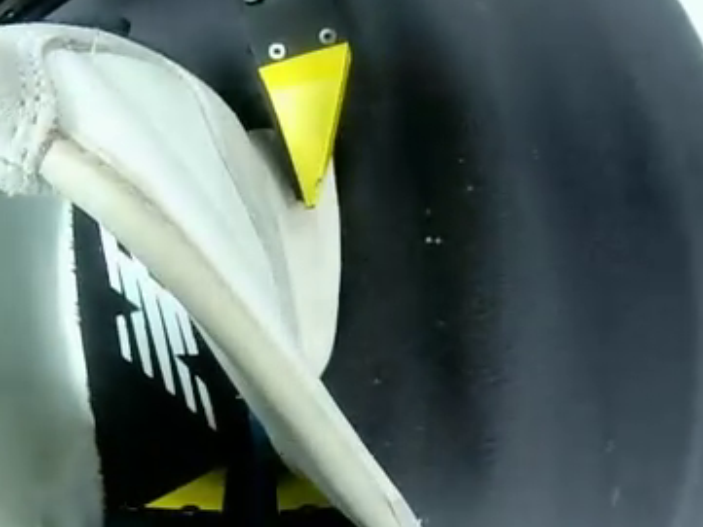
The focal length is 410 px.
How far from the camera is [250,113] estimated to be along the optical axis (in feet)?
0.405

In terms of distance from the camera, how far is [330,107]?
0.085m

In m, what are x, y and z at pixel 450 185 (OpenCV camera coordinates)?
(0.030, -0.023, 0.119)

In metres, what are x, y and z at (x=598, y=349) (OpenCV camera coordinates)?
(0.082, 0.024, 0.114)

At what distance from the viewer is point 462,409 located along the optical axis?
0.387 ft

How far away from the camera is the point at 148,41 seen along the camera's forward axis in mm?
129

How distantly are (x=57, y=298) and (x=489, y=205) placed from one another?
0.414 ft

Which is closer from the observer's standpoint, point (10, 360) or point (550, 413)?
point (10, 360)

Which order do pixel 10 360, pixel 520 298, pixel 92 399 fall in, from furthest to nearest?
pixel 520 298 → pixel 92 399 → pixel 10 360

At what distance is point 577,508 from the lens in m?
0.113

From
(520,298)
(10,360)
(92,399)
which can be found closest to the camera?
(10,360)

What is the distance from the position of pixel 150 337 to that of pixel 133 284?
0.015 metres

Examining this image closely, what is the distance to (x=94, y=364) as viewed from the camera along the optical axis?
0.096 meters

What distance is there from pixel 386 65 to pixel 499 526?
0.156 meters

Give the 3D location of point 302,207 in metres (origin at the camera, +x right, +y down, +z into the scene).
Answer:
(-0.012, -0.014, 0.100)

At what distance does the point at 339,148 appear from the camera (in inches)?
4.79

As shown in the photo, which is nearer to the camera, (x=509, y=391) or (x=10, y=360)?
(x=10, y=360)

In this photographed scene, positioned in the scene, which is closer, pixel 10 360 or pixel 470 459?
pixel 10 360

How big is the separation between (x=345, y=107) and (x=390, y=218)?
3.7 cm

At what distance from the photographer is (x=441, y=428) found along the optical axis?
4.67 inches

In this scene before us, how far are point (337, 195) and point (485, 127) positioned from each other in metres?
0.051

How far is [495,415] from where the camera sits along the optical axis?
0.384 ft

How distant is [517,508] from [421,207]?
0.343ft
